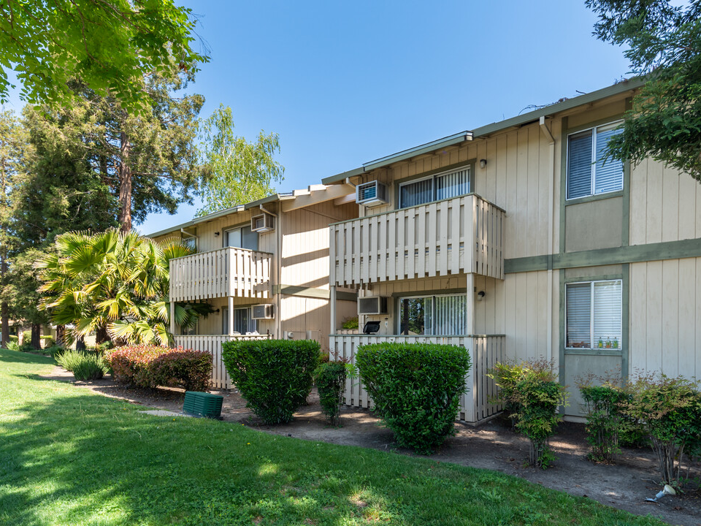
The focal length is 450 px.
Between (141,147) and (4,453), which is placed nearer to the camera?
(4,453)

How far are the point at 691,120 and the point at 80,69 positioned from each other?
25.2ft

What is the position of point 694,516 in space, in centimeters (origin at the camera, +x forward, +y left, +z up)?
(452, -355, -261)

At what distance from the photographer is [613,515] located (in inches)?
174

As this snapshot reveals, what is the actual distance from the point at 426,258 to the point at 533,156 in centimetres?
324

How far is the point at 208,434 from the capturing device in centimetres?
721

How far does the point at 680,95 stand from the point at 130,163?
911 inches

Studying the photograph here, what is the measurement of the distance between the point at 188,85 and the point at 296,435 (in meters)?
23.3

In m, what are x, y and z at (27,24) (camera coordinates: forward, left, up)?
(6.19, 4.29, 3.17)

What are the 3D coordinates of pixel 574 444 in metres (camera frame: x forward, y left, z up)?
(7.30, -3.69, -2.98)

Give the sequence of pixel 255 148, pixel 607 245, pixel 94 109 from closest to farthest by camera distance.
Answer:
1. pixel 607 245
2. pixel 94 109
3. pixel 255 148

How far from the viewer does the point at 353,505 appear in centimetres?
465

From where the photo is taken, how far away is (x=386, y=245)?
1051 centimetres

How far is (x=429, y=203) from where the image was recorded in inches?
381

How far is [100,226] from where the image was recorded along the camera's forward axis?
23.6 meters

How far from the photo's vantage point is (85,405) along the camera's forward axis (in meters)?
9.82

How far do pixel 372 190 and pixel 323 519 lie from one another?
8.73 m

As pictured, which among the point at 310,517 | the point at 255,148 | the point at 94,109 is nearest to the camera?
the point at 310,517

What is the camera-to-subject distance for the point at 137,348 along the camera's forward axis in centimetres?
1335

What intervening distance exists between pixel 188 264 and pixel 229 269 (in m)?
2.40

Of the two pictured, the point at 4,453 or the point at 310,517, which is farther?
the point at 4,453

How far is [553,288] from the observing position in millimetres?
9230
